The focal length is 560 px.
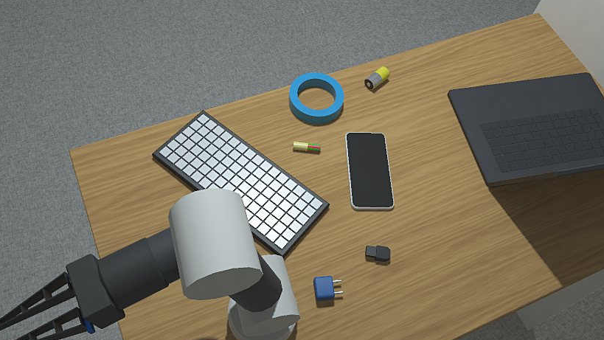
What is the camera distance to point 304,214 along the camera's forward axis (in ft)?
3.146

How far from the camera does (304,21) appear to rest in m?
2.334

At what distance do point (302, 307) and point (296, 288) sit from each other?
0.107ft

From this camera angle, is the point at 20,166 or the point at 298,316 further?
the point at 20,166

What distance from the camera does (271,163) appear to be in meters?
1.008

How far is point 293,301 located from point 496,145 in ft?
1.769

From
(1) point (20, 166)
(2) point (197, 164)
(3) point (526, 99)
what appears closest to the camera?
(2) point (197, 164)

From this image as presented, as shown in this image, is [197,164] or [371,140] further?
[371,140]

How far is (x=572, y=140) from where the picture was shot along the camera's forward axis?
1095 millimetres

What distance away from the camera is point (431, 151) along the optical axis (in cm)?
106.8

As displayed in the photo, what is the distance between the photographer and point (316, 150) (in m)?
1.036

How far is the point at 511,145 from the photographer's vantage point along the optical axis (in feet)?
3.530

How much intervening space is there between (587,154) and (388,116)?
39.4cm

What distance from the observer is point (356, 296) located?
2.993ft

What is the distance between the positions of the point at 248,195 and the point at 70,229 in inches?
41.51

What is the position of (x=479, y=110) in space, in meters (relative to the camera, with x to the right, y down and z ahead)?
(0.355, -0.118, 1.113)

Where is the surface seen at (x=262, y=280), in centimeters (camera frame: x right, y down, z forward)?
(-4.7, 13.2, 66.9)

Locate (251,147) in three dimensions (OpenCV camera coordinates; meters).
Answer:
(-0.093, -0.042, 1.021)

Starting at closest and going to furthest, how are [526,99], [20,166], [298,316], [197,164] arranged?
1. [298,316]
2. [197,164]
3. [526,99]
4. [20,166]

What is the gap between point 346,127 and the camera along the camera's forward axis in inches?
42.49

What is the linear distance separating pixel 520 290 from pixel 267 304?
1.531 ft

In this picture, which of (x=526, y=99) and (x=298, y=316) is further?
(x=526, y=99)

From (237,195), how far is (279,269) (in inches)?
8.60
